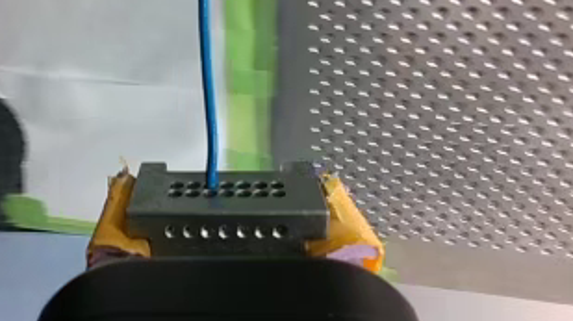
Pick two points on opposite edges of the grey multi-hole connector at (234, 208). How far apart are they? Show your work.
Physical size ≈ 4.1 cm
Edge pixels: (128, 208), (327, 208)
Apparent size = 327 - 128 = 199 px
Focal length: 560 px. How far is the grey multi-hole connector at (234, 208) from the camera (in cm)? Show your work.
Depth = focal length · physical size / apparent size = 560 · 4.1 / 199 = 11.5 cm
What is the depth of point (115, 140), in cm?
58.0
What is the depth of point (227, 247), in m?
0.12
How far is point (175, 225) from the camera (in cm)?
11.5
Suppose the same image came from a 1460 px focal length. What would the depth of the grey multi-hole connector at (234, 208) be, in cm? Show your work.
Depth = focal length · physical size / apparent size = 1460 · 4.1 / 199 = 30.1 cm
